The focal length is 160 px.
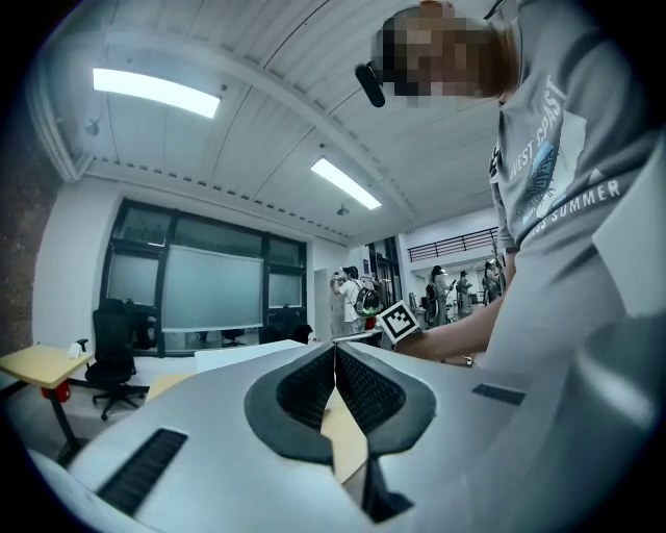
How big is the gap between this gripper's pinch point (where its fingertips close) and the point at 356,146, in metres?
1.999

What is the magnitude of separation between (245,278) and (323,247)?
1915 mm

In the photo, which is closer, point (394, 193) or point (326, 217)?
point (394, 193)

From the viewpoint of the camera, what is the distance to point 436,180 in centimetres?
215.4

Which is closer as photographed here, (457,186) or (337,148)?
(337,148)

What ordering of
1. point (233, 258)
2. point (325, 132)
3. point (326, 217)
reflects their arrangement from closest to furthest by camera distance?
point (325, 132)
point (233, 258)
point (326, 217)

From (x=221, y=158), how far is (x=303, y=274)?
2707mm

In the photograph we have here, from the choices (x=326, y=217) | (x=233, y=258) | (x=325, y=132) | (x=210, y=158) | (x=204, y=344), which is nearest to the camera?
(x=325, y=132)

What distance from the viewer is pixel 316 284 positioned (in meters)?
3.289

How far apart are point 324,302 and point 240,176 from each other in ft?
8.588

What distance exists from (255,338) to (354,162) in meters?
3.378

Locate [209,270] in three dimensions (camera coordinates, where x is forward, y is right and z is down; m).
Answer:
(2.239, -2.116, 0.073)

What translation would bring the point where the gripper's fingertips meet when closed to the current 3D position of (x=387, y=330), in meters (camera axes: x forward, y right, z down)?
(0.186, 0.097, 0.077)

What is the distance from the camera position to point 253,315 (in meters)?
2.674

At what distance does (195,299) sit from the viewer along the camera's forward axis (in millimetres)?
1985

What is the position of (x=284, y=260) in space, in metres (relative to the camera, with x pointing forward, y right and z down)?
(3.424, -1.140, -0.113)

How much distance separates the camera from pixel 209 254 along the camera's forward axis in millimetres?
2272

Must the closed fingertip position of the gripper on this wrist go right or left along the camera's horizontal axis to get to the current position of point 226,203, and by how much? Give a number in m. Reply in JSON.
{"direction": "left", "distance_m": 1.809}

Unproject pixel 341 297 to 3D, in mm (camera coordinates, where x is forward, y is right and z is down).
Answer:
(3253, 131, 659)

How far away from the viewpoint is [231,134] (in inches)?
49.88

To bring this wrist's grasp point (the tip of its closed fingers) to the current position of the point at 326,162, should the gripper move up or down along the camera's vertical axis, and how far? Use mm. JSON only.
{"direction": "up", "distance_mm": 1118}

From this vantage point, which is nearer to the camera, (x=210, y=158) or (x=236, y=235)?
(x=210, y=158)

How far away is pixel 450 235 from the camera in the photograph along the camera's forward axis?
4935 mm

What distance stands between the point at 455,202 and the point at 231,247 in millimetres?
4495

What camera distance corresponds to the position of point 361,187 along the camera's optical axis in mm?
1886

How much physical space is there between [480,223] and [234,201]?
7121 mm

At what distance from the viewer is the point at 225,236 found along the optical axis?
8.384ft
